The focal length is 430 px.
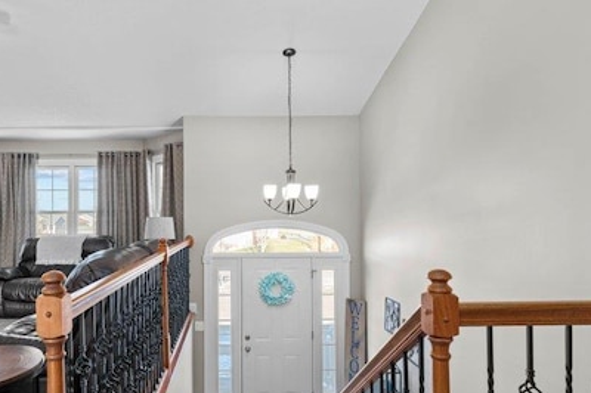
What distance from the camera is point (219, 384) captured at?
5.49 m

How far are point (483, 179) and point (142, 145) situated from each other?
5.58m

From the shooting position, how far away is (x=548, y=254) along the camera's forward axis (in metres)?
2.60

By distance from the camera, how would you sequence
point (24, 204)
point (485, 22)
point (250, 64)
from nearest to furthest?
point (485, 22) < point (250, 64) < point (24, 204)

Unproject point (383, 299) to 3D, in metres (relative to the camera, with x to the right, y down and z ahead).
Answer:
(0.96, 1.17, 5.08)

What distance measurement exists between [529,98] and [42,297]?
271 cm

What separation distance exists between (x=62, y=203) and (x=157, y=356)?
5073 millimetres

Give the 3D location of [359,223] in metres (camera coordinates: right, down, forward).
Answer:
(0.80, 0.37, 5.84)

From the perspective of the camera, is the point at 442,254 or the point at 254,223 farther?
the point at 254,223

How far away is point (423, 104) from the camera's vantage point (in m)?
4.06

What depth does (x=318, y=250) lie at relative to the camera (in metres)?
5.84

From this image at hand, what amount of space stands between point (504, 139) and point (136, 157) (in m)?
5.72

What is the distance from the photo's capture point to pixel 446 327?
4.08 feet

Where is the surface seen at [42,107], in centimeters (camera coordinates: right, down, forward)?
(-331, -117, 523)

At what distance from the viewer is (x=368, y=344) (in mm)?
5506

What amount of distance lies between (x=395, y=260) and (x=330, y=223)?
4.13ft

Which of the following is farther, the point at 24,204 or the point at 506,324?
the point at 24,204

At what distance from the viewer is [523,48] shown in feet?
9.05

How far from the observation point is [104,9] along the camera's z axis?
3.69 metres

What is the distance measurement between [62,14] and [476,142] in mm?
3634

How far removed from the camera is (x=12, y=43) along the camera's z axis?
4.04 meters

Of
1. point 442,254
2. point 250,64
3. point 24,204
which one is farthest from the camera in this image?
point 24,204

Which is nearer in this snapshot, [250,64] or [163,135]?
[250,64]
